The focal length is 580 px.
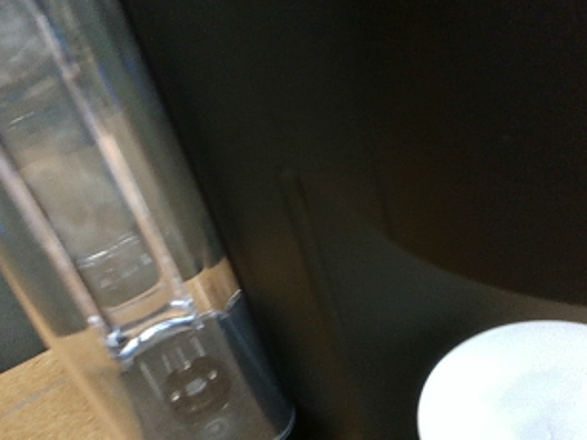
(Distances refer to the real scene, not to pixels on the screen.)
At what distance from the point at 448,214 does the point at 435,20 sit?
0.087 ft

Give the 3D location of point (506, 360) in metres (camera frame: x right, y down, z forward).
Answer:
(0.069, 0.046, 0.191)

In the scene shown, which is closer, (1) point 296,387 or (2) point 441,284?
(2) point 441,284

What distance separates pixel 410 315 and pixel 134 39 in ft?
0.394

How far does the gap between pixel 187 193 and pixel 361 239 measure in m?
0.086

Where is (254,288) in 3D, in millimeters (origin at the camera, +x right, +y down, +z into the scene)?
(-15, 26, 224)

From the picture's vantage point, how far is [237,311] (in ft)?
0.808

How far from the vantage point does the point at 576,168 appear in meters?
0.063

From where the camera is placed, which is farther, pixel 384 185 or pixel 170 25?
pixel 170 25

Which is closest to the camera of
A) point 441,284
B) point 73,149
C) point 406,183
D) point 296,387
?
point 406,183

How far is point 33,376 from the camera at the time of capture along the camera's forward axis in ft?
1.345

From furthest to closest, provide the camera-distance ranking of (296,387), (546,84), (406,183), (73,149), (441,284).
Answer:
1. (296,387)
2. (441,284)
3. (73,149)
4. (406,183)
5. (546,84)

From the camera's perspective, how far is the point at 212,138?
171 millimetres

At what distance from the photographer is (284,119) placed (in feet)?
0.381

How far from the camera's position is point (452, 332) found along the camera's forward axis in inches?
7.20

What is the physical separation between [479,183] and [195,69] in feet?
0.326

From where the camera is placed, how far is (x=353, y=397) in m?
0.183

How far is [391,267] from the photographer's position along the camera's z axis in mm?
160

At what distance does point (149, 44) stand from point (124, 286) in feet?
0.236

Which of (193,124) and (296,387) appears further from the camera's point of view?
(296,387)

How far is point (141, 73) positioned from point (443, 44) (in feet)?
0.462

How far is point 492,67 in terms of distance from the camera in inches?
2.47

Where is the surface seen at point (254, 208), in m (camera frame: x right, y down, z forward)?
(-0.011, -0.003, 0.170)
